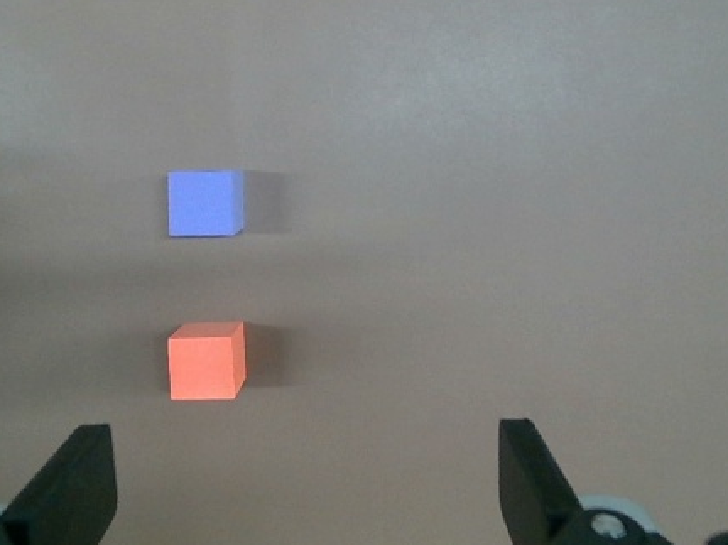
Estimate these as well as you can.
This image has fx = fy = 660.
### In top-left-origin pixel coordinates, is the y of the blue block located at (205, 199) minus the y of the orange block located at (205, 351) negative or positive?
negative

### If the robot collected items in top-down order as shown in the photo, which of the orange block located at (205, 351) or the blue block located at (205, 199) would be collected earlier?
the blue block

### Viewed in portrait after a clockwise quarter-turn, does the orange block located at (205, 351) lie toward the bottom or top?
top

